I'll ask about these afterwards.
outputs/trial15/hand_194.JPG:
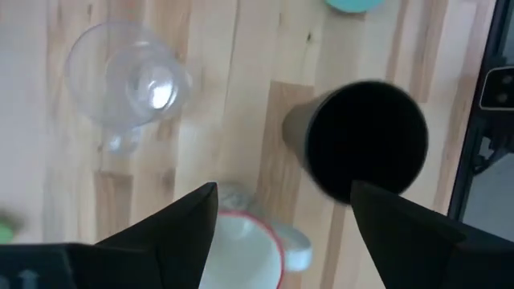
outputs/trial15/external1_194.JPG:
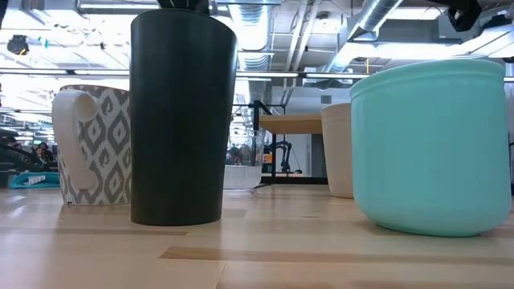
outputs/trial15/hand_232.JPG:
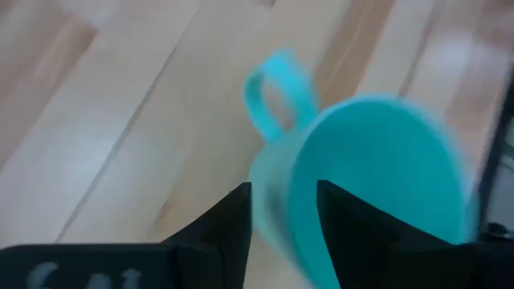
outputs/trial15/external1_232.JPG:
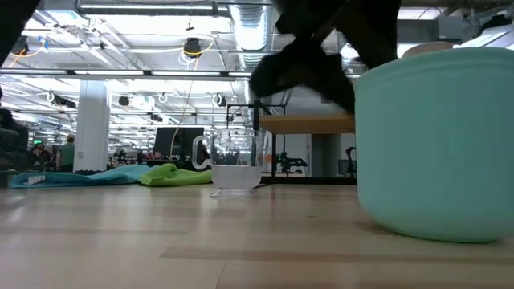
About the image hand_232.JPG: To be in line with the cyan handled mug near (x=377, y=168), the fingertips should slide 5 centimeters right.
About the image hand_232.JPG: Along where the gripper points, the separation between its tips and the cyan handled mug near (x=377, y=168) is 3 centimeters.
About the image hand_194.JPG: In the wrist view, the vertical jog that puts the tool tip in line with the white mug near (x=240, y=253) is 8 centimeters down.
